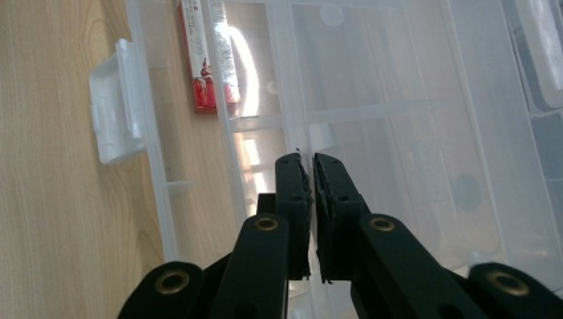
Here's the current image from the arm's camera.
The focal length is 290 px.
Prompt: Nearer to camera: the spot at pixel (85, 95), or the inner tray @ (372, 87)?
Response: The inner tray @ (372, 87)

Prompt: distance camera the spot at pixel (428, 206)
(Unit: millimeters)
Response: Roughly 165 mm

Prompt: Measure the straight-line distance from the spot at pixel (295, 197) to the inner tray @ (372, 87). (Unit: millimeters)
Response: Roughly 110 mm

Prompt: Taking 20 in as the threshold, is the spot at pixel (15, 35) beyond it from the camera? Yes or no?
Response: No

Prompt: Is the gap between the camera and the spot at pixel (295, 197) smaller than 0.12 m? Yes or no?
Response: Yes

